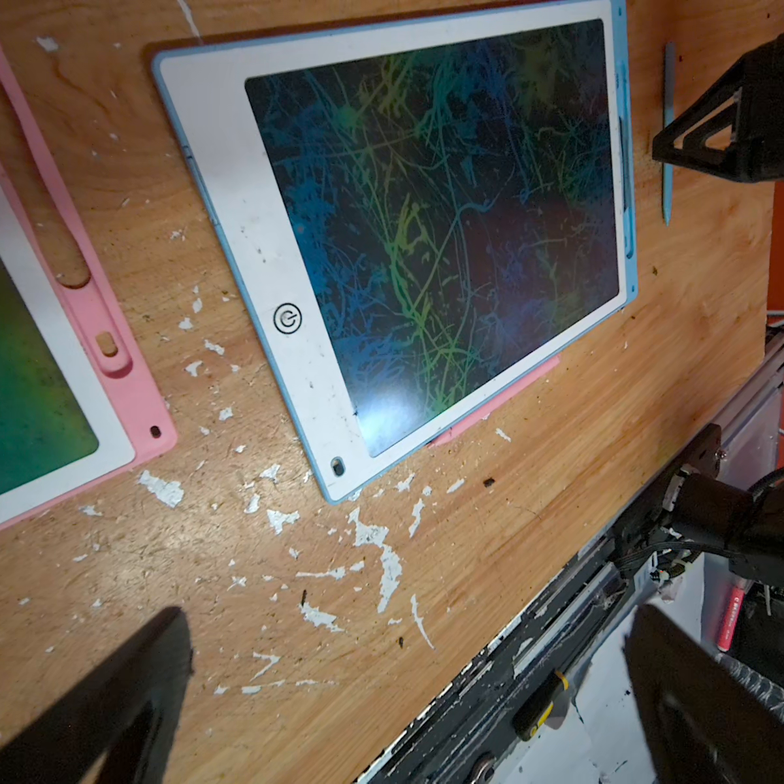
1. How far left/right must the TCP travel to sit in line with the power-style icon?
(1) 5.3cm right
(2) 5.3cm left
2
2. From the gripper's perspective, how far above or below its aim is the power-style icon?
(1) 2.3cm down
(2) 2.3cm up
2
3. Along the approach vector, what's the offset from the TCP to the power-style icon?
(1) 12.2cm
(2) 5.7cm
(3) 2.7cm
1
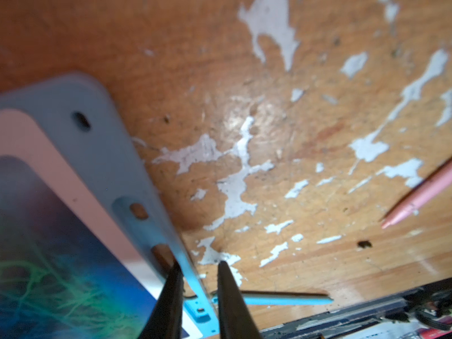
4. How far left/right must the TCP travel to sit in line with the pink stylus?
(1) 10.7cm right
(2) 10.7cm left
1
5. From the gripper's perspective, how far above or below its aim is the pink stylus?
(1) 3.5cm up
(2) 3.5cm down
1
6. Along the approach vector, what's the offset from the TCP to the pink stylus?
1.2cm
